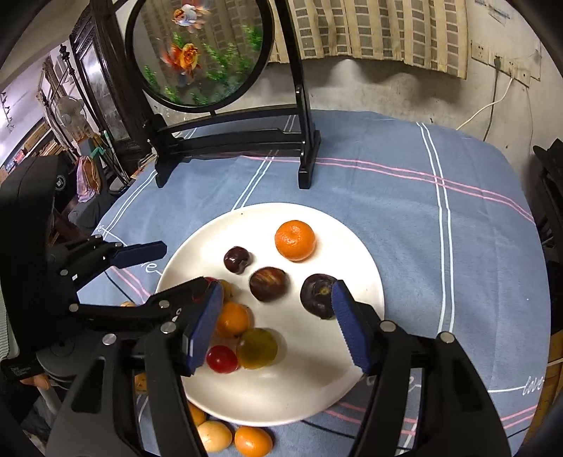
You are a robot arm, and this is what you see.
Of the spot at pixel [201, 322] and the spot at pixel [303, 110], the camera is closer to the spot at pixel [201, 322].
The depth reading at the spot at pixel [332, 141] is 0.382 meters.
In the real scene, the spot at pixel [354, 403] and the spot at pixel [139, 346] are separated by 0.192 meters, point to point.
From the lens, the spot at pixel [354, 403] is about 0.146 meters away.
